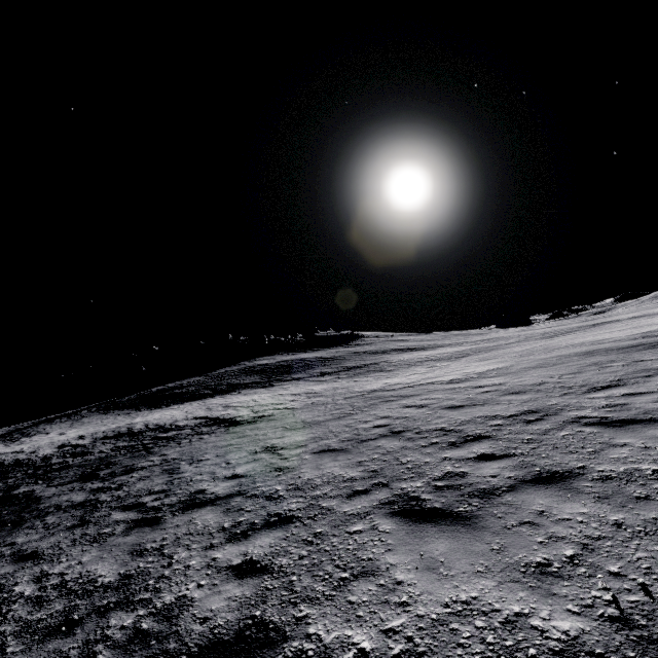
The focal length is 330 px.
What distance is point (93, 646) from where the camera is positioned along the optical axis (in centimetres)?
361

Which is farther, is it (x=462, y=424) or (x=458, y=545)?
(x=462, y=424)

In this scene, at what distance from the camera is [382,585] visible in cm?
330

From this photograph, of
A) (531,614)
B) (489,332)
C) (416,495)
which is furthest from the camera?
(489,332)

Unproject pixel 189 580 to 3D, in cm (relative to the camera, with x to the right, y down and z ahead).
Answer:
(-182, 329, 431)

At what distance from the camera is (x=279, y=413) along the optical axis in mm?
17484

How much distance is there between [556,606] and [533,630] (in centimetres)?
32

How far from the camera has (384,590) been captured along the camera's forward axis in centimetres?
323

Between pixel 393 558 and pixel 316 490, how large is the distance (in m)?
2.55

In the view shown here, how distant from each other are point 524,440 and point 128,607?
6.49 m

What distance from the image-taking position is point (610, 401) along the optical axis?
6.94 meters

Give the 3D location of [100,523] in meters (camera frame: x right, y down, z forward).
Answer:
(-5.14, 4.38, 7.39)

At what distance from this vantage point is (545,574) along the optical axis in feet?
9.68

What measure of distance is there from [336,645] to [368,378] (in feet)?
78.3

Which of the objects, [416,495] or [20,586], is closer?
[416,495]

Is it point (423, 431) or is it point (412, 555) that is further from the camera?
point (423, 431)

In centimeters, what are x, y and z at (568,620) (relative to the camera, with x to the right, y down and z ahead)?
(180, 220, 248)

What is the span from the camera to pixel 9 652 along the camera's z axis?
3904mm

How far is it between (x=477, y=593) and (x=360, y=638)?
1097 mm

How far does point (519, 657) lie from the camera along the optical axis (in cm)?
231

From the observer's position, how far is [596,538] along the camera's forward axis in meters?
3.22

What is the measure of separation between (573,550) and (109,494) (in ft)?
36.8

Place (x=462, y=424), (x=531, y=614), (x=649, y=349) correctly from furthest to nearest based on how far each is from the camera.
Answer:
(x=649, y=349), (x=462, y=424), (x=531, y=614)
